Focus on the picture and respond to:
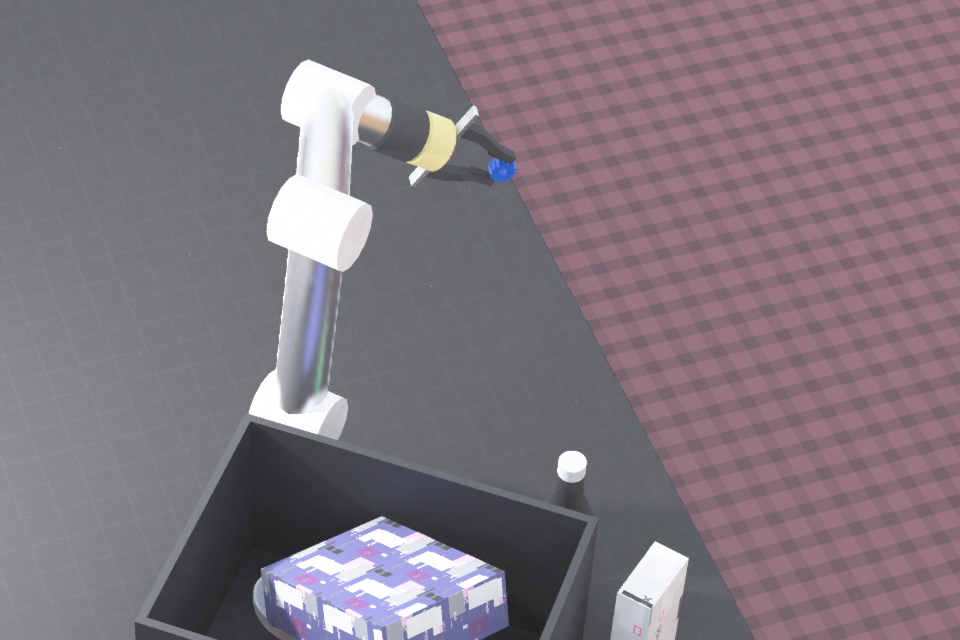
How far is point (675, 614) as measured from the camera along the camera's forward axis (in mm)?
3184

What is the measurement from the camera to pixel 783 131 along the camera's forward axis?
16.821ft

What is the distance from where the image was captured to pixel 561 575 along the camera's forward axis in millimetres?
3173

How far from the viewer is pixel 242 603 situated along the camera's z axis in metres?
3.268

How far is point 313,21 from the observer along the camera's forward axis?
3933 mm

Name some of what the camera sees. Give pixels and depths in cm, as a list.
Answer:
- gear [501, 170]: 357.9 cm

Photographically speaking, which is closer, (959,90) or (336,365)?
(336,365)

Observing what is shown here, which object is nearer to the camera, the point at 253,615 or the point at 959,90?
the point at 253,615

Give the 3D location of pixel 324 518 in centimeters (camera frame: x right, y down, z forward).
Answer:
(-17.1, 21.9, 324.2)

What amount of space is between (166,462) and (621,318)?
5.024ft

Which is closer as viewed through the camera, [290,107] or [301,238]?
[301,238]

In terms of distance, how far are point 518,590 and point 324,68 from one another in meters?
0.661

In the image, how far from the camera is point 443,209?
12.161 feet

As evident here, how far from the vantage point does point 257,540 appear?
3.312m

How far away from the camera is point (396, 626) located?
2.965 meters

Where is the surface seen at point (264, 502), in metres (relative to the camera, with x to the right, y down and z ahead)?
(-0.239, 0.202, 3.258)

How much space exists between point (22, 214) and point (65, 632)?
0.650 metres

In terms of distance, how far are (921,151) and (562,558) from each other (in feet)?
7.038
